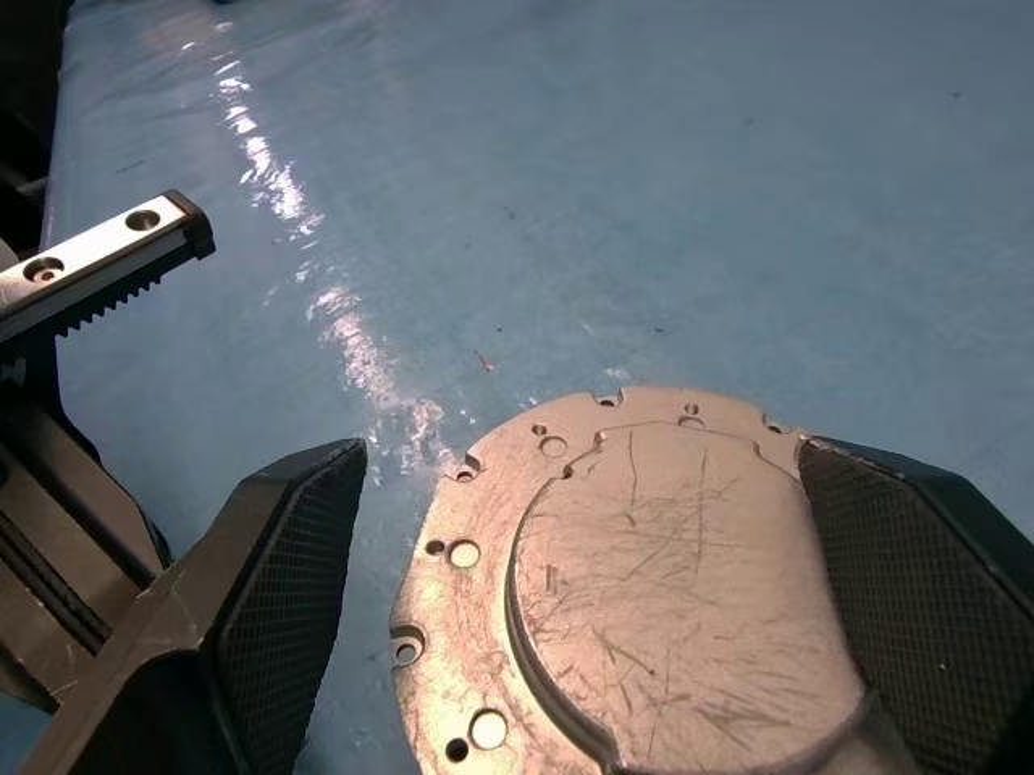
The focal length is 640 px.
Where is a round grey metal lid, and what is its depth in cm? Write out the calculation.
Pixel: (616, 606)
Endpoints: (404, 580), (824, 580)
Span in pixels = 824 - 404 = 420 px
Real span ≈ 6.3 cm
Depth = focal length × real span / span in pixels = 640 × 6.3 / 420 = 9.6 cm
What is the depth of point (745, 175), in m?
0.27
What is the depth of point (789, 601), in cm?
9.2
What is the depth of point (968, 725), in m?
0.07
